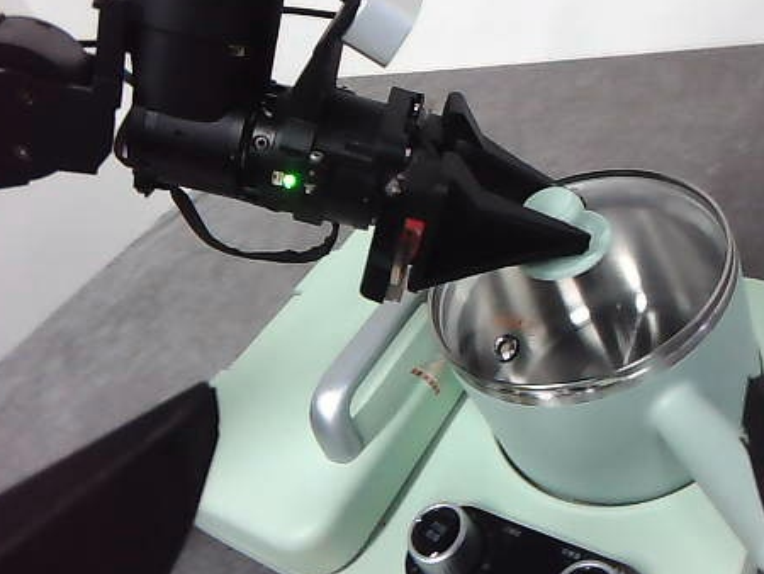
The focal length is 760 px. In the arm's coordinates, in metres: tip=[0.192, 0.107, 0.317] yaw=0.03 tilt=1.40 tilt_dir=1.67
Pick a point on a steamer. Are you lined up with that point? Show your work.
Steamer: at (603, 430)
Going straight down, the gripper lands: below the picture
Gap right in the picture ≈ -0.015 m
Gap up in the picture ≈ 0.154 m
Picture right, in the arm's axes = (cos(yaw), sin(yaw)) = (cos(0.03), sin(0.03)) = (1.000, 0.030)
Picture up, in the arm's axes = (-sin(yaw), cos(yaw)) = (-0.030, 1.000)
Move = gap right * picture right + gap up * picture up = -0.015 * (1.000, 0.030) + 0.154 * (-0.030, 1.000) = (-0.020, 0.154) m
Goal = tip + move = (0.192, 0.107) + (-0.020, 0.154) = (0.172, 0.261) m
Distance to move = sqrt((-0.020)^2 + 0.154^2) = 0.155 m
Lined up (within 0.02 m)? 0.155 >= 0.02, so no
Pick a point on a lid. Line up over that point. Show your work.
Lid: at (637, 243)
Going straight down, the gripper lands: below the picture
Gap right in the picture ≈ 0.026 m
Gap up in the picture ≈ 0.223 m
Picture right, in the arm's axes = (cos(yaw), sin(yaw)) = (cos(0.03), sin(0.03)) = (1.000, 0.030)
Picture up, in the arm's axes = (-sin(yaw), cos(yaw)) = (-0.030, 1.000)
Move = gap right * picture right + gap up * picture up = 0.026 * (1.000, 0.030) + 0.223 * (-0.030, 1.000) = (0.019, 0.224) m
Goal = tip + move = (0.192, 0.107) + (0.019, 0.224) = (0.211, 0.331) m
Distance to move = sqrt(0.019^2 + 0.224^2) = 0.225 m
Lined up already (within 0.02 m)? 0.225 >= 0.02, so no
